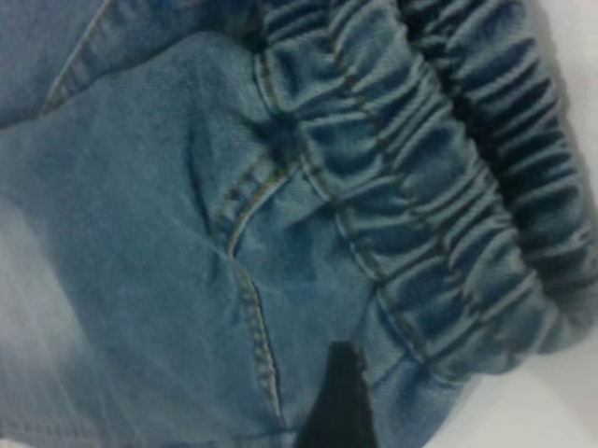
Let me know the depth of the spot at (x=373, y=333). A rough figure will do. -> 16 centimeters
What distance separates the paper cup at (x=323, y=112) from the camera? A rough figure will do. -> No paper cup in view
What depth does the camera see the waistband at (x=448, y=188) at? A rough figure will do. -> 14 centimeters
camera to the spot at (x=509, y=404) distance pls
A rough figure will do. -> 16 centimeters
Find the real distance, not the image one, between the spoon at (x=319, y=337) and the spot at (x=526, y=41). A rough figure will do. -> Not found
